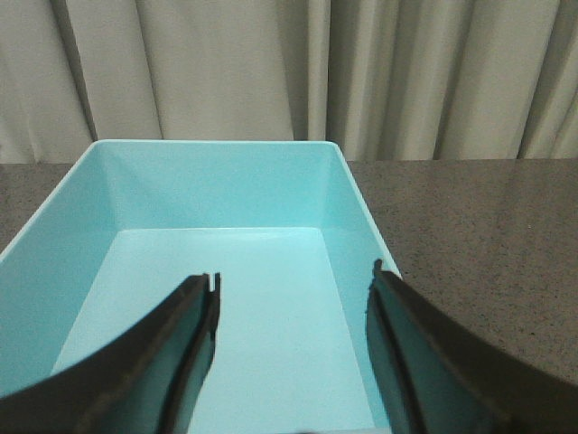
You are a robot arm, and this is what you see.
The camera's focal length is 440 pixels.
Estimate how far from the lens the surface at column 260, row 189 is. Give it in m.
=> around 0.466 meters
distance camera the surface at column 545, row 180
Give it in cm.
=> around 63.9 centimeters
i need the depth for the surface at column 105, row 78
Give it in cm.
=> around 55.6 centimeters
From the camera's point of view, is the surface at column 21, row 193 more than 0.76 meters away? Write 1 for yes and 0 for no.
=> 0
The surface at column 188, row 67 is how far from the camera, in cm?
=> around 58.3 centimeters
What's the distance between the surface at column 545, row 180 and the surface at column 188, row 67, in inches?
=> around 20.6 inches
